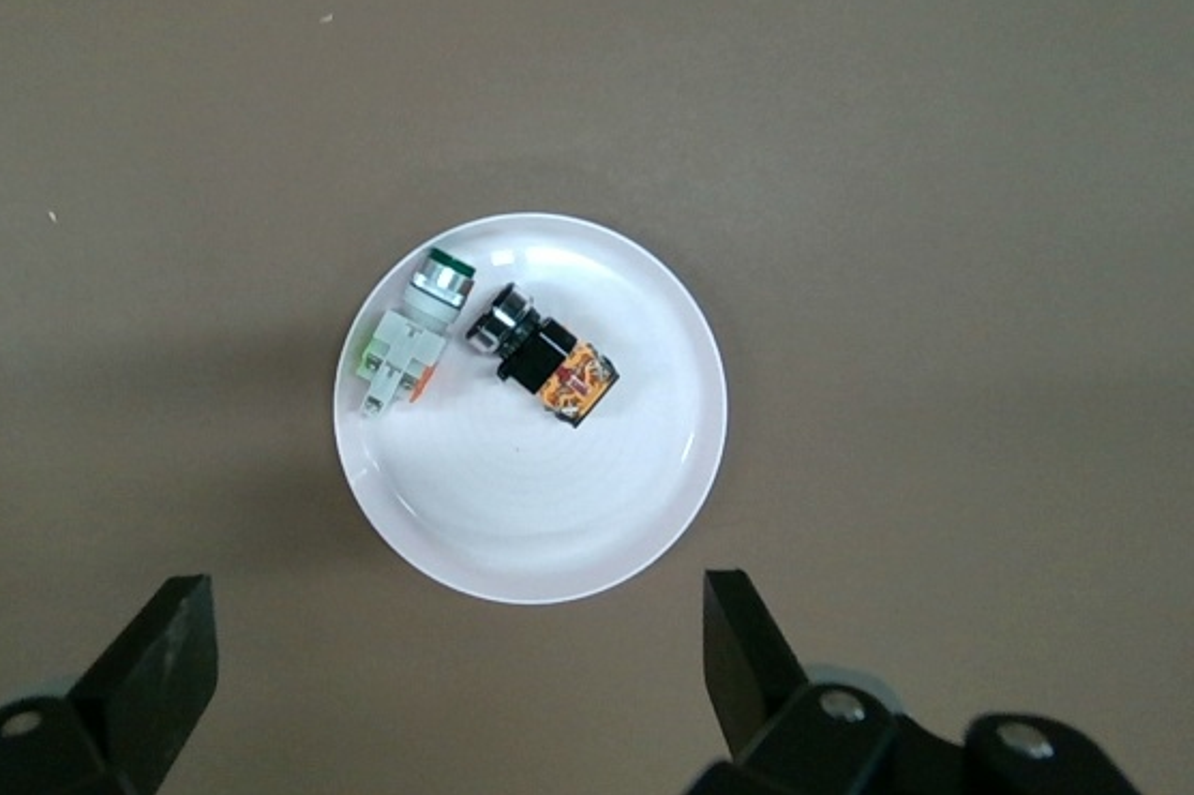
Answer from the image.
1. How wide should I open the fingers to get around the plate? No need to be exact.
0.19 meters
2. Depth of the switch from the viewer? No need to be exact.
0.37 meters
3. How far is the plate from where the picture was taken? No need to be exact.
0.41 meters
